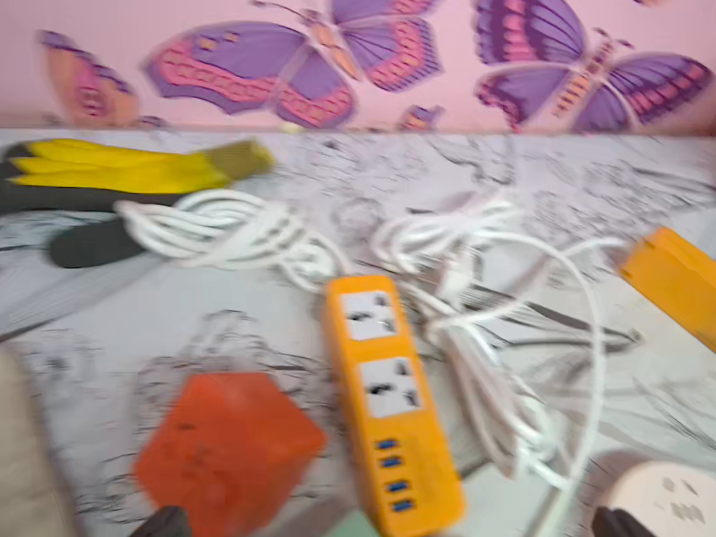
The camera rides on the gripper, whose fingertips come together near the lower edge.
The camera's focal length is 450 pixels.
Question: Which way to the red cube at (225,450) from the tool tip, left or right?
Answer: From what I can see, left.

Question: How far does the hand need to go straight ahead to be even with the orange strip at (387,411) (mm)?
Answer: 145 millimeters or so.

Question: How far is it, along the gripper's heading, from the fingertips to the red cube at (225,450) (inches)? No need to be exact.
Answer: 4 inches ahead.

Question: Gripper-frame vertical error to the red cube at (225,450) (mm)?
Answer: It's 75 millimeters down.

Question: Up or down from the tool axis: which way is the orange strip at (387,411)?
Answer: Go down.

